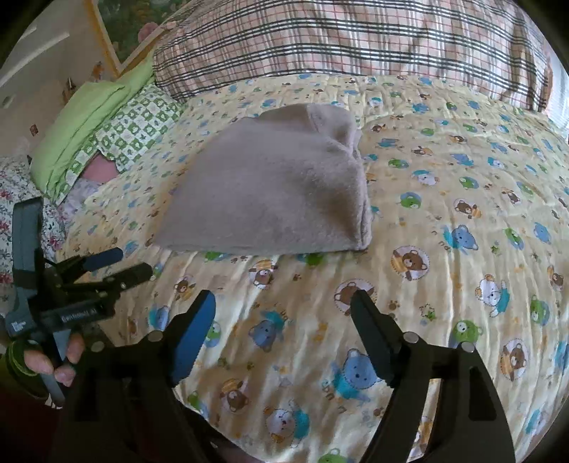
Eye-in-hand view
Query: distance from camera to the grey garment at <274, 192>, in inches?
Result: 8.1
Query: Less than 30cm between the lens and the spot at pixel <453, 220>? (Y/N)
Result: Y.
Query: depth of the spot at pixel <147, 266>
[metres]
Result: 0.186
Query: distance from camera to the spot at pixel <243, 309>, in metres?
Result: 0.187
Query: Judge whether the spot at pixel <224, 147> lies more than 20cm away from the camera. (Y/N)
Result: Y.
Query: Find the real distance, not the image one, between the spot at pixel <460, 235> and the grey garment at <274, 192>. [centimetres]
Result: 17.8
